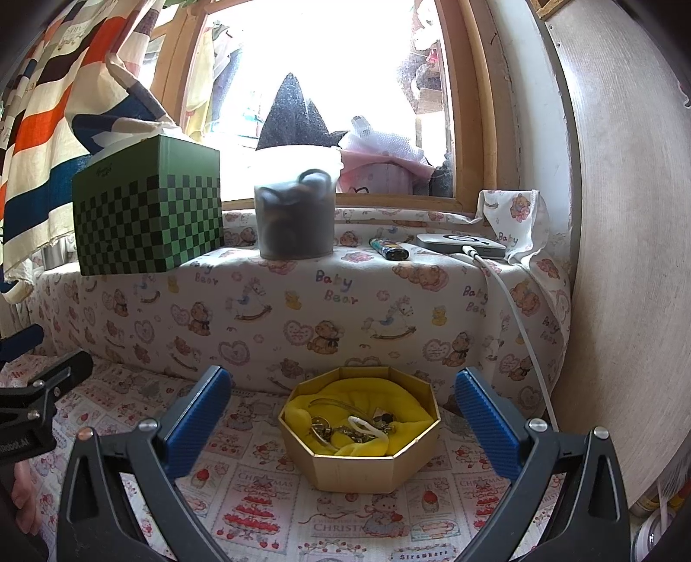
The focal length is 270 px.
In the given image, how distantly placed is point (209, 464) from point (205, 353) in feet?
0.407

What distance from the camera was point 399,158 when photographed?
1.239 ft

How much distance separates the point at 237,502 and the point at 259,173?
0.886 ft

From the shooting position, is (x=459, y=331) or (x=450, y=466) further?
(x=459, y=331)

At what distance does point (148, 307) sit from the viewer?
0.786 feet

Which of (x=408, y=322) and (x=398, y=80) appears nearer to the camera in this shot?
(x=408, y=322)

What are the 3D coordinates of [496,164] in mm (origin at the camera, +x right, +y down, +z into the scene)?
(203, -159, 290)

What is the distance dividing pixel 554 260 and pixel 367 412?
250 mm

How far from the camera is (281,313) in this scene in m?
0.234

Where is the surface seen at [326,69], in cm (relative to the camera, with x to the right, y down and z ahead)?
(-6.3, -71.7, 68.3)

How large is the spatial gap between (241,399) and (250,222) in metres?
0.212

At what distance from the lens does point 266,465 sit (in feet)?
0.542

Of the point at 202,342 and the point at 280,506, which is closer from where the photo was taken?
the point at 280,506

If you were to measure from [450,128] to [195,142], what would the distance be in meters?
0.356

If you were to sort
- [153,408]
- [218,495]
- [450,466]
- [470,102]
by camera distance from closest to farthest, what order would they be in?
[218,495] < [450,466] < [153,408] < [470,102]

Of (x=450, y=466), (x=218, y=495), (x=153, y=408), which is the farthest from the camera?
(x=153, y=408)

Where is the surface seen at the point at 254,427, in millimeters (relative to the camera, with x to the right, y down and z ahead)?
(-84, 133, 206)

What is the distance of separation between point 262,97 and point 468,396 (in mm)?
799

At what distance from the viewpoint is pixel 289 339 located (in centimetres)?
24.0

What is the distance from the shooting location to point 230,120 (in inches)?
23.95

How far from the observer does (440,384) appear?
0.805ft

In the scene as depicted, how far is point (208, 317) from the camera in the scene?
0.237 m

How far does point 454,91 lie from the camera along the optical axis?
1.007ft
